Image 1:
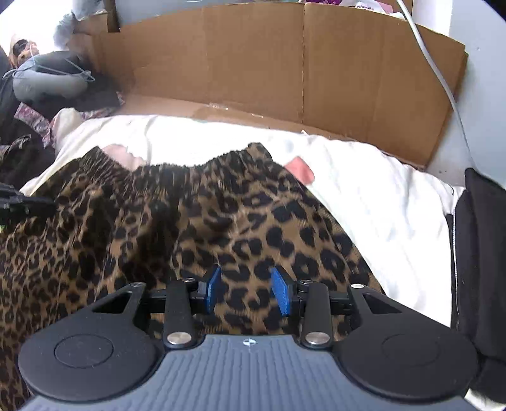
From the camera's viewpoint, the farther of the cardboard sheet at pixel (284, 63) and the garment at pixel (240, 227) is the cardboard sheet.
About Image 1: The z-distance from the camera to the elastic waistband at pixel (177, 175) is 25.1 cm.
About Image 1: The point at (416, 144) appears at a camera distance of 28.6 cm.
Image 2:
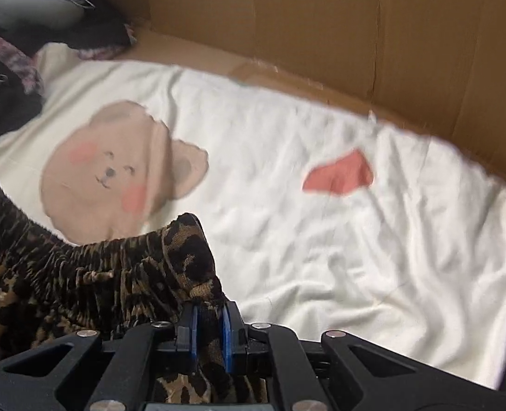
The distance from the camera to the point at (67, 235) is 31.0 cm.
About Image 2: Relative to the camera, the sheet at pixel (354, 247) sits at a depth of 28.7 cm.
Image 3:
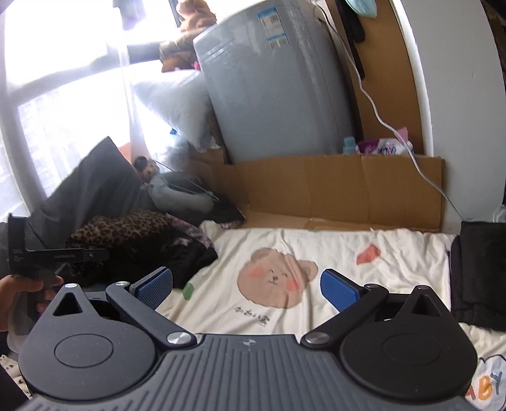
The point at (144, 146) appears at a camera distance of 99.9 cm.
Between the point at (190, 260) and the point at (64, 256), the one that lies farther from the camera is the point at (190, 260).
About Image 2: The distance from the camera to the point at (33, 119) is 43.1 cm.
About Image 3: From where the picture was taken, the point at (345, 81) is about 76.2 cm away.
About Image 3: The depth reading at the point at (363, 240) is 58.5 cm.
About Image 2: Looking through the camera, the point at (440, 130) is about 37.9 cm away.
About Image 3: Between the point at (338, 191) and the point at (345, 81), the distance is 46.3 cm.
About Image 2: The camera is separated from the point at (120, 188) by 34.2 cm.
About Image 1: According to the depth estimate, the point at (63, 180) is 27.6 cm from the camera.
